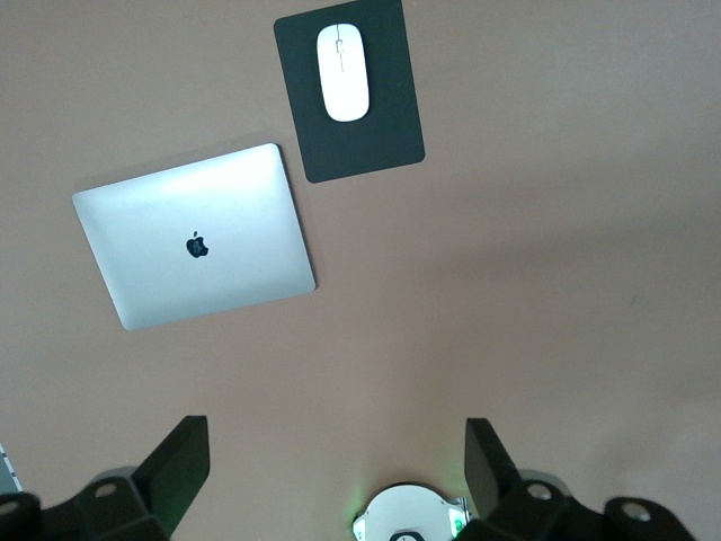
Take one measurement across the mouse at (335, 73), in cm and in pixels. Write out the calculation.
Real size ≈ 5.7 cm
Edge pixels: (320, 75), (365, 70)
Size in the image = √((365 - 320)² + (75 - 70)²) = 45 px
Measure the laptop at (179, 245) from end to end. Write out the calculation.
Real size ≈ 30.4 cm
Edge pixels: (99, 266), (296, 215)
Size in the image = √((296 - 99)² + (266 - 215)²) = 203 px
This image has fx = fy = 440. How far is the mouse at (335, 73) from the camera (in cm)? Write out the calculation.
Distance = focal length · real size / size in the image = 440 · 5.7 / 45 = 55.7 cm
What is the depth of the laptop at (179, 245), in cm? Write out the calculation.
Distance = focal length · real size / size in the image = 440 · 30.4 / 203 = 65.9 cm
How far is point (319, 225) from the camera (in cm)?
61.6
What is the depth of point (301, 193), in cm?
60.5
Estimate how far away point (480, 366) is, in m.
0.666
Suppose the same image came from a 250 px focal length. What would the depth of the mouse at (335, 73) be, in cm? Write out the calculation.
Distance = focal length · real size / size in the image = 250 · 5.7 / 45 = 31.7 cm
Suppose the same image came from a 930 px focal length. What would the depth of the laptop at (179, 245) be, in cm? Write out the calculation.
Distance = focal length · real size / size in the image = 930 · 30.4 / 203 = 139.3 cm
